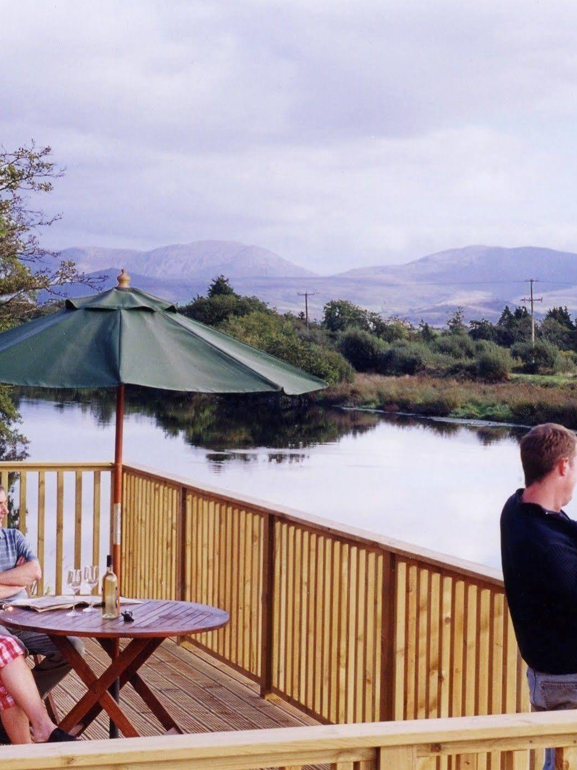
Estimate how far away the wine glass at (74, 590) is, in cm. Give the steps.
Edges: (72, 568), (72, 608)
Real size ≈ 16.1 cm
Apparent size = 608 − 568 = 40 px
Focal length ≈ 1140 px
Depth = focal length × real size / apparent size = 1140 × 16.1 / 40 = 458.9 cm
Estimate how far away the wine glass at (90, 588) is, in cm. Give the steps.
Edges: (88, 565), (90, 604)
Real size ≈ 15.7 cm
Apparent size = √((90 − 88)² + (604 − 565)²) = 39 px
Depth = focal length × real size / apparent size = 1140 × 15.7 / 39 = 458.9 cm
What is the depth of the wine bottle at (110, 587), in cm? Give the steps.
Edges: (109, 554), (110, 619)
Real size ≈ 25.3 cm
Apparent size = √((110 − 109)² + (619 − 554)²) = 65 px
Depth = focal length × real size / apparent size = 1140 × 25.3 / 65 = 443.7 cm
